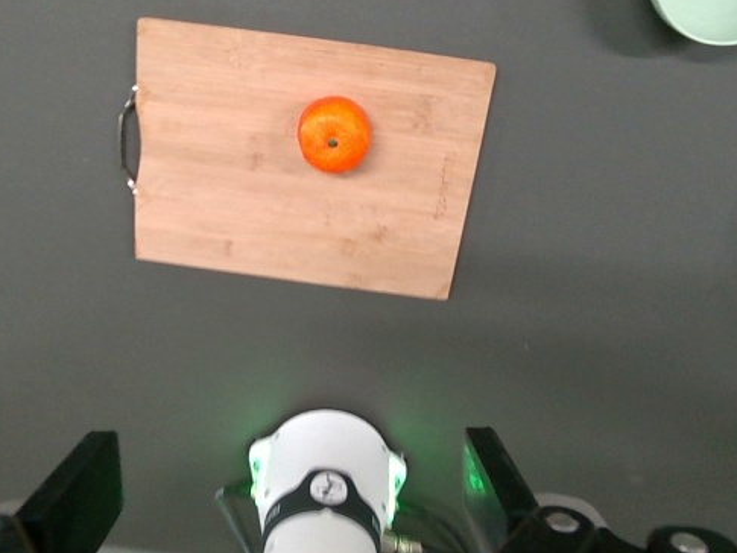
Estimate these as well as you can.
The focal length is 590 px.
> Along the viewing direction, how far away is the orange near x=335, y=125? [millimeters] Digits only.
505
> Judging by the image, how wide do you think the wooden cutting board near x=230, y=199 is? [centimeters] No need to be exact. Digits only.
33
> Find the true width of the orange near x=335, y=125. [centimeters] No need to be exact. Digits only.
6
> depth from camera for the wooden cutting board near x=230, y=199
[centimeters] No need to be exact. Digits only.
59
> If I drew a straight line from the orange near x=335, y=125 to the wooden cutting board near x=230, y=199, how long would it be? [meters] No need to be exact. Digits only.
0.15
